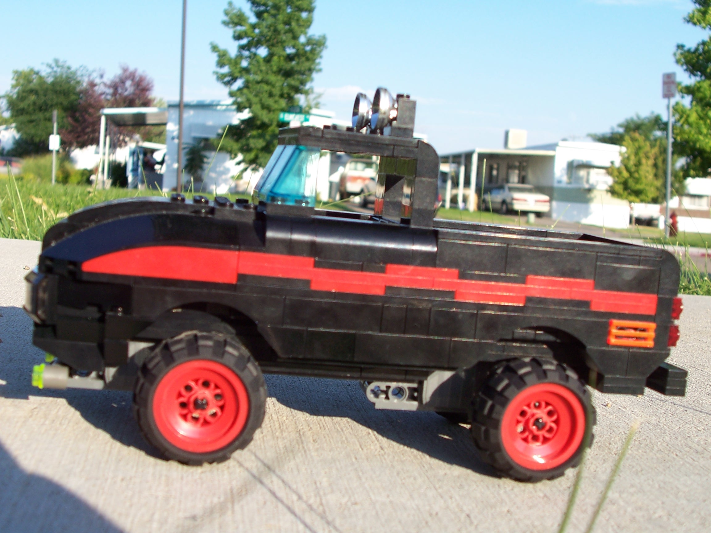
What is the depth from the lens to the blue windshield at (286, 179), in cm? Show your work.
Edge pixels: (254, 188), (315, 188)
True size across the view ≈ 2.1 cm
Size in pixels = 315 − 254 = 61 px
Focal length ≈ 1030 px
Depth = focal length × true size ÷ size in pixels = 1030 × 2.1 ÷ 61 = 35.5 cm
